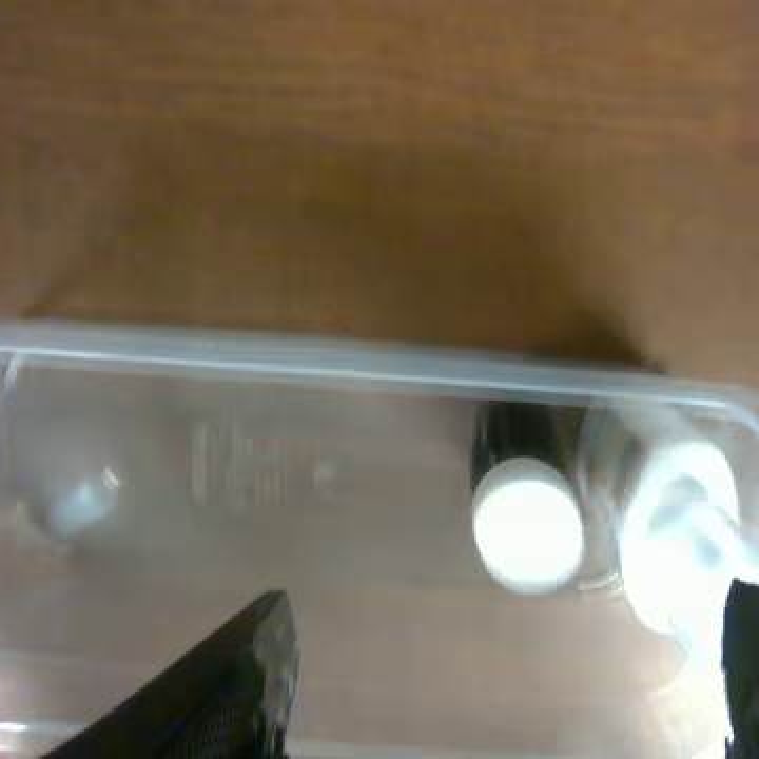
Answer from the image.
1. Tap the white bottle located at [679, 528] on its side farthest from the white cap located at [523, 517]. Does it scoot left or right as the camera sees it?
Left
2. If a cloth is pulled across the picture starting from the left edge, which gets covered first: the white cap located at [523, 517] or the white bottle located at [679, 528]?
The white cap
